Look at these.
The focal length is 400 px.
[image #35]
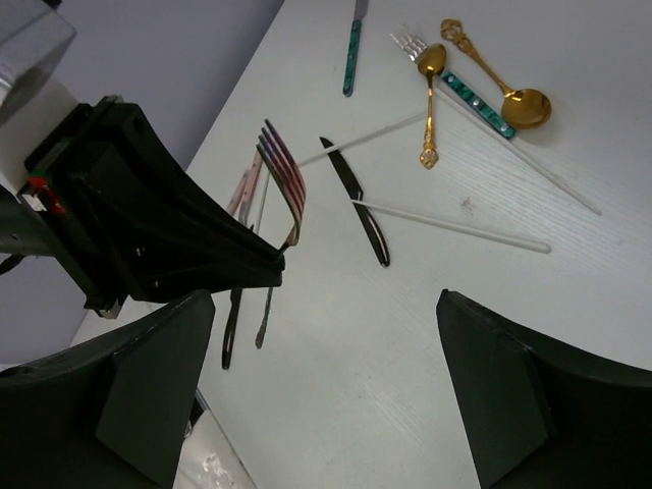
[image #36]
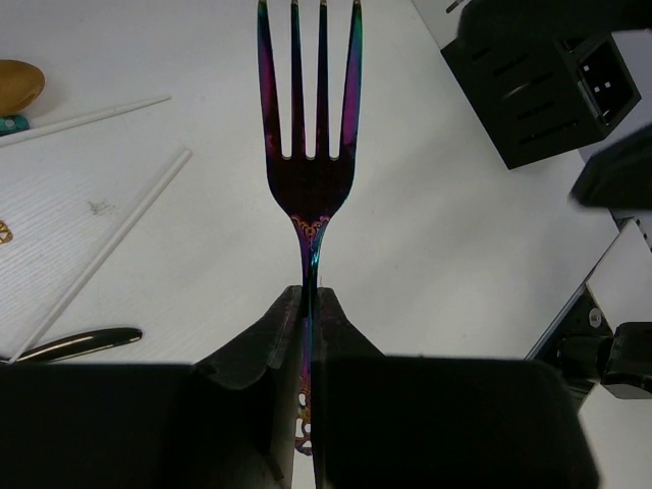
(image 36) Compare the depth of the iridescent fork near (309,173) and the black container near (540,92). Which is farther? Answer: The black container.
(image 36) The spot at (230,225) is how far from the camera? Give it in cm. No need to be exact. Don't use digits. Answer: Thirty-eight centimetres.
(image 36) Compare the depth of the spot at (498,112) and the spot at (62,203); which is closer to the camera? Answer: The spot at (62,203).
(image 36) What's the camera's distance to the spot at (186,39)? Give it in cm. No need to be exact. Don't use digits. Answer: Thirty-eight centimetres.
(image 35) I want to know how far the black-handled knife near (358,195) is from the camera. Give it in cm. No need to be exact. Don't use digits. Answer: Fifty-one centimetres.
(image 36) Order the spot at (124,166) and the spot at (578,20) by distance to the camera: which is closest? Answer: The spot at (578,20).
